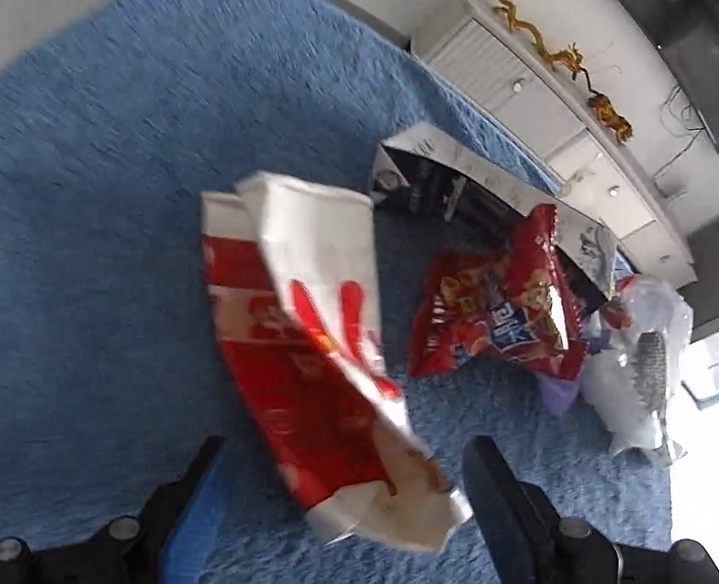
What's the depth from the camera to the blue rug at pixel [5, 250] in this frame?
11.1 cm
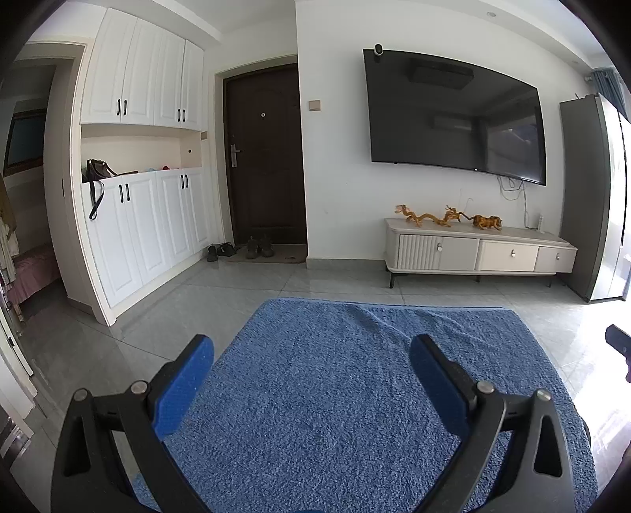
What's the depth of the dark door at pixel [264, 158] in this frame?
228.2 cm
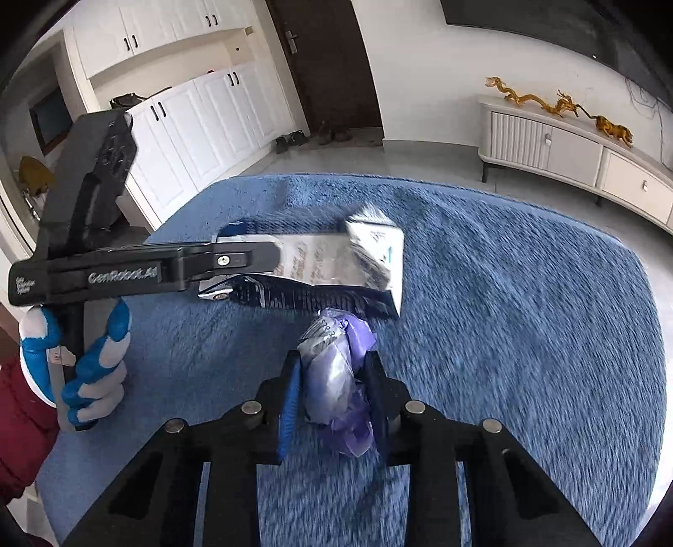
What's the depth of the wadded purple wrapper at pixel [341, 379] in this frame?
10.4 cm
